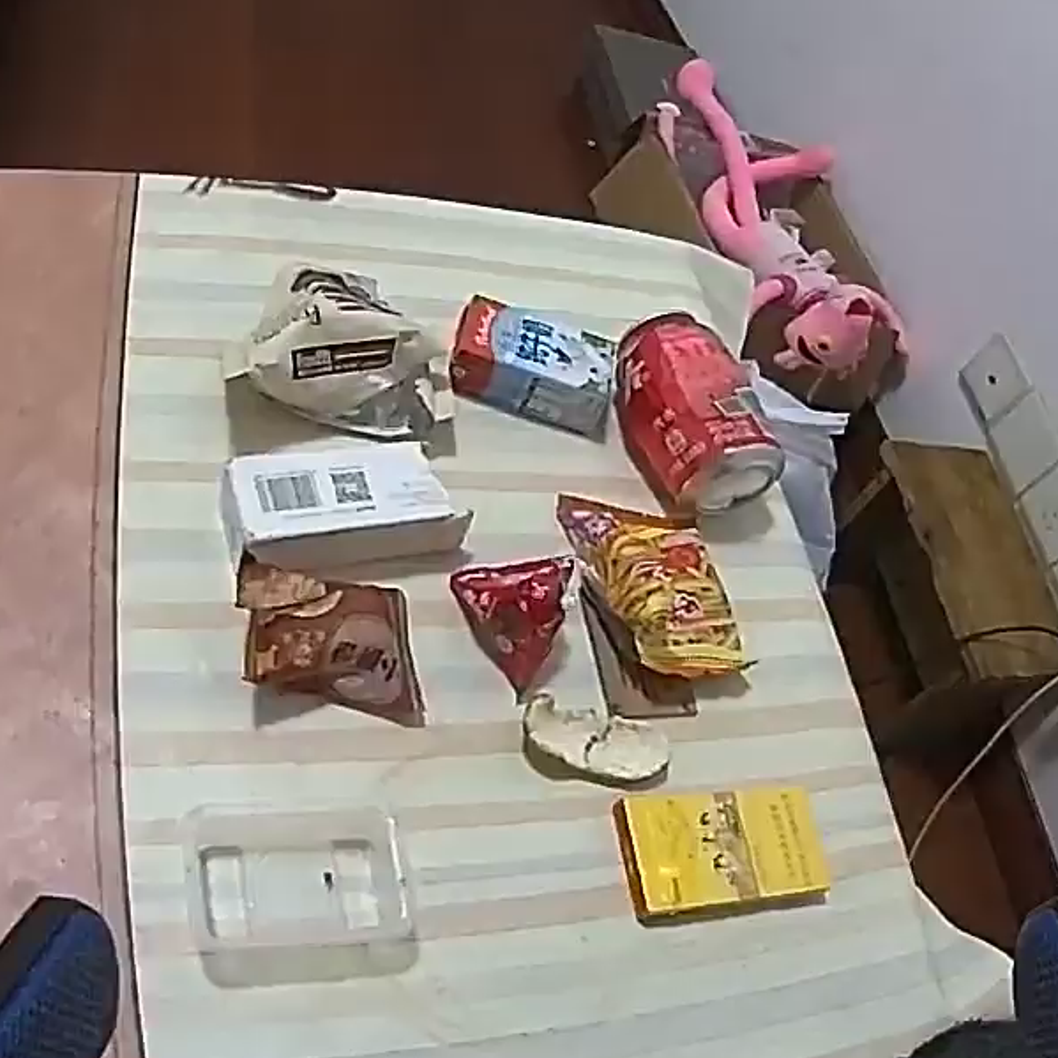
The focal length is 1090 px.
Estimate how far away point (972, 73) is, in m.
1.09
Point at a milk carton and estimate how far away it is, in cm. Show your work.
Location: (534, 359)
Opposite edges: (454, 340), (614, 390)
Apparent size = √((614 - 454)² + (390 - 340)²) = 168 px
True size ≈ 8.8 cm
Depth = focal length × true size / apparent size = 1090 × 8.8 / 168 = 57.1 cm
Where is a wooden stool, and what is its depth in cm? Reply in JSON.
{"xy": [963, 557], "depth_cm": 99.0}
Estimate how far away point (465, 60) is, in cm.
155.9
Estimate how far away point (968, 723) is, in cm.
107.7
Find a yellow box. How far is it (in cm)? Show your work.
Location: (719, 852)
Opposite edges: (716, 792), (730, 915)
Apparent size = √((730 - 716)² + (915 - 792)²) = 124 px
True size ≈ 5.7 cm
Depth = focal length × true size / apparent size = 1090 × 5.7 / 124 = 50.1 cm
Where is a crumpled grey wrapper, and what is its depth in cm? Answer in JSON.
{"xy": [331, 359], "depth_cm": 49.6}
